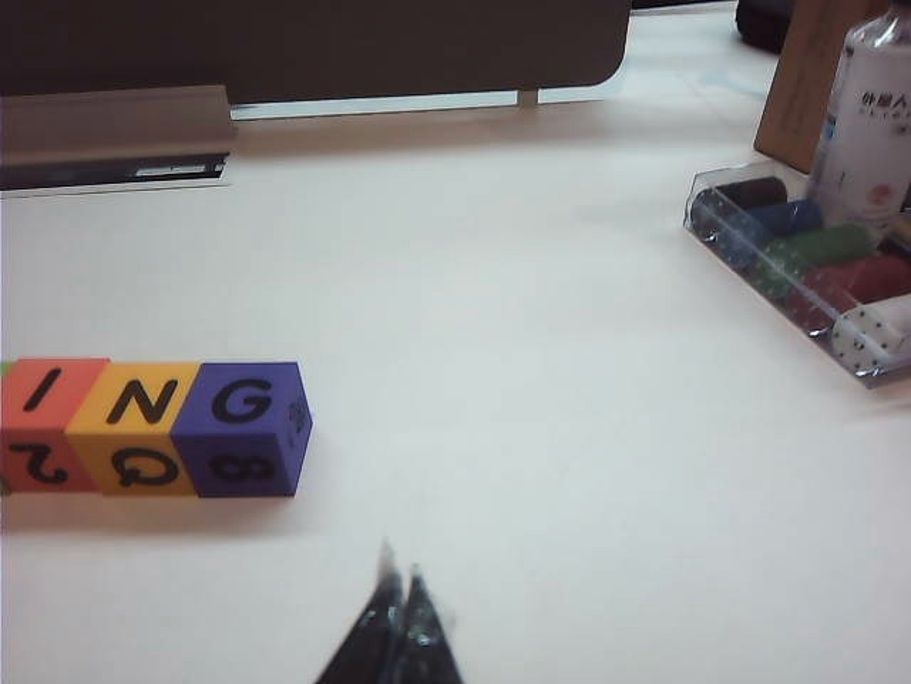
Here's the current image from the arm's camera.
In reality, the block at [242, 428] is 7.6 cm wide.
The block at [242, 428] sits 31.5 cm from the camera.
